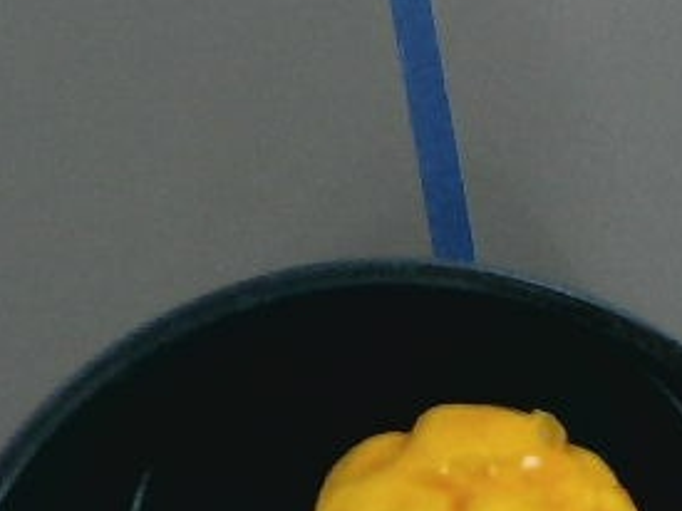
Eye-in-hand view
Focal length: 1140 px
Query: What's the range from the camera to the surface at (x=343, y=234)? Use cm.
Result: 28.5 centimeters
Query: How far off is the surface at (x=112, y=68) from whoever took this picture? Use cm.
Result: 29.1 centimeters
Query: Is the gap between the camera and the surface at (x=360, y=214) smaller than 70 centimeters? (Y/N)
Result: Y
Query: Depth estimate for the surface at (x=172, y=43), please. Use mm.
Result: 288 millimeters
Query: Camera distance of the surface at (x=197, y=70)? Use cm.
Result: 28.8 centimeters
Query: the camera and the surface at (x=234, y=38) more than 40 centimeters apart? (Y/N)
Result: N
